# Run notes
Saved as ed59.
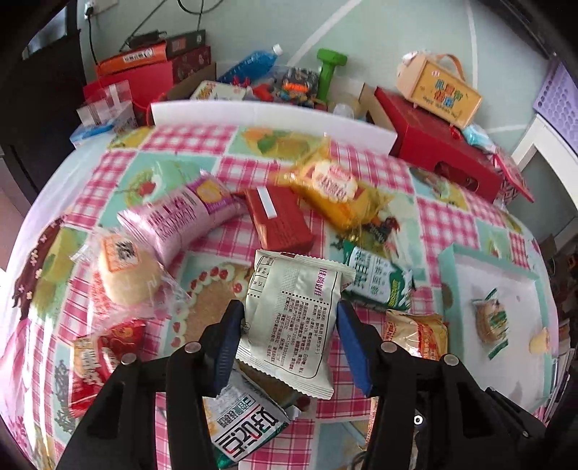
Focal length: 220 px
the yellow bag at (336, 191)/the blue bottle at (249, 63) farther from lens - the blue bottle
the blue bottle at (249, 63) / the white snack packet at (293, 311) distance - 21.1 inches
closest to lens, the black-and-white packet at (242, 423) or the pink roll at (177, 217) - the black-and-white packet
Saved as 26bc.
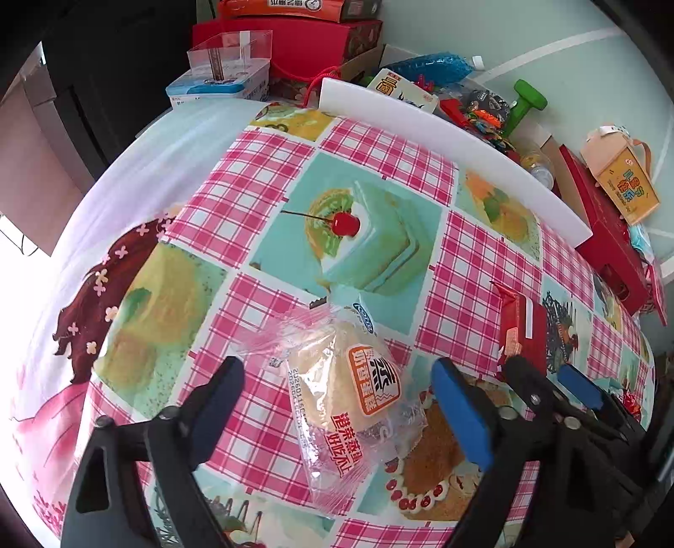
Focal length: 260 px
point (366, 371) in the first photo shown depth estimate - 2.7 inches
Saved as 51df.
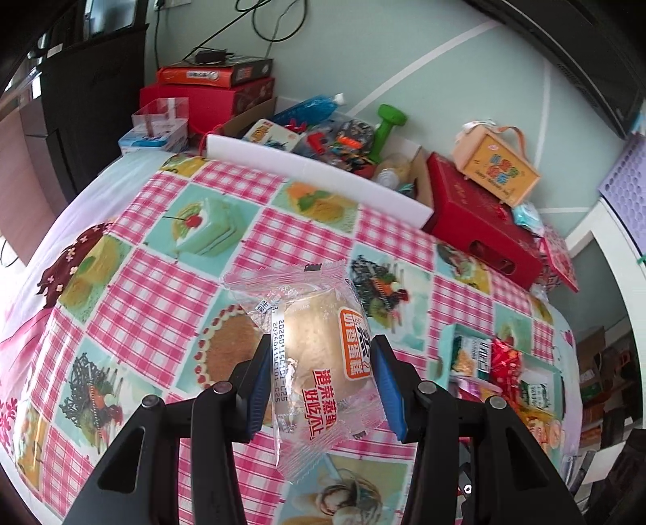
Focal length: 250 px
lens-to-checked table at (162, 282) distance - 9.0 inches
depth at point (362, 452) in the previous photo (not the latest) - 3.6 inches
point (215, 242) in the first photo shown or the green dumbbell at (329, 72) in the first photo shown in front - point (215, 242) in the first photo shown
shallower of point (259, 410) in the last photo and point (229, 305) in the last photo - point (259, 410) in the last photo
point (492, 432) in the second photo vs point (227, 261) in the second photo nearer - point (492, 432) in the second photo
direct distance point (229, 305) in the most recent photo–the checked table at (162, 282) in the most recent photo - 3.2 inches
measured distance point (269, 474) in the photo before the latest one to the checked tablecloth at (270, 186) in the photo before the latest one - 7.7 inches
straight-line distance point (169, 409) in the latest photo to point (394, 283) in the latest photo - 11.2 inches
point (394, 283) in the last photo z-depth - 12.0 inches
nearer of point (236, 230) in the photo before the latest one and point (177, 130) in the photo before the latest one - point (236, 230) in the photo before the latest one
